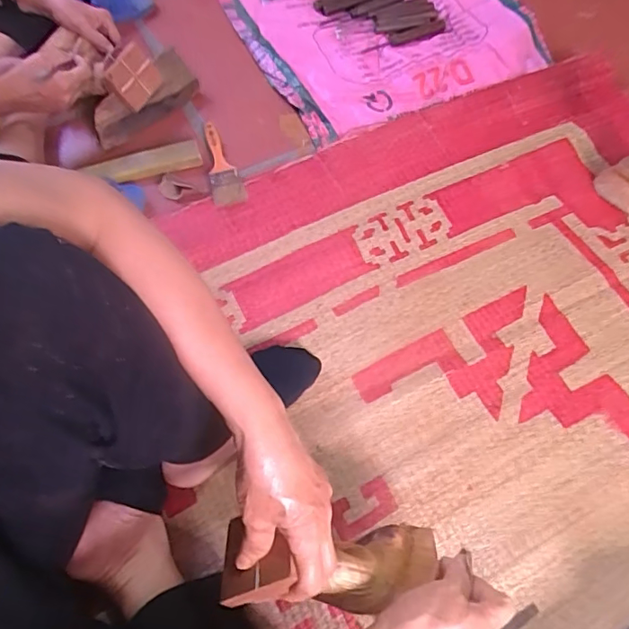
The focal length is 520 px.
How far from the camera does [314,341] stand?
0.678m

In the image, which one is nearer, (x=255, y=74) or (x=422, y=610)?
(x=422, y=610)

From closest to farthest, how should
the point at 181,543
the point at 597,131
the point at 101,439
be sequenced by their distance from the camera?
the point at 101,439 → the point at 181,543 → the point at 597,131

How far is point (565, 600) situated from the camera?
547 millimetres

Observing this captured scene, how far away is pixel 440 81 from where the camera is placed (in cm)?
86.1

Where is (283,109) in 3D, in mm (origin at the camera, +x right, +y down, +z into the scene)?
(-50, -332, 844)

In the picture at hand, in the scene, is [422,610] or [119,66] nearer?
[422,610]

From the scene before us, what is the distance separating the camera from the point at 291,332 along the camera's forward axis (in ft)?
2.248

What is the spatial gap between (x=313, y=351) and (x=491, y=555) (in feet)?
1.010

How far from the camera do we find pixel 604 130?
33.54 inches

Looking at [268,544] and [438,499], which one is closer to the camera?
[268,544]

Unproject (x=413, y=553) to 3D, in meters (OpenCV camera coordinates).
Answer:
(0.093, 0.223, 0.487)

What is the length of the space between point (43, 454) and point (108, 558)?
1.020ft

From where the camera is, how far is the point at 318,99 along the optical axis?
84.6 cm

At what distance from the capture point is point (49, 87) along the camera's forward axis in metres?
0.706

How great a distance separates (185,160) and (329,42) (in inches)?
13.44

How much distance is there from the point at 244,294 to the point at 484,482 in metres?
0.375

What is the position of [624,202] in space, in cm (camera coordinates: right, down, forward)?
(46.0, -16.6, 77.3)

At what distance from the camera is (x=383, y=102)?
0.849 m

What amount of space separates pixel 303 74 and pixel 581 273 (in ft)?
1.747

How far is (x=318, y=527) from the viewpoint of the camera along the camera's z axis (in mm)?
389

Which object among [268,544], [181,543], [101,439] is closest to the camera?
[101,439]

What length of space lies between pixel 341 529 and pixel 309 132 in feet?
1.904
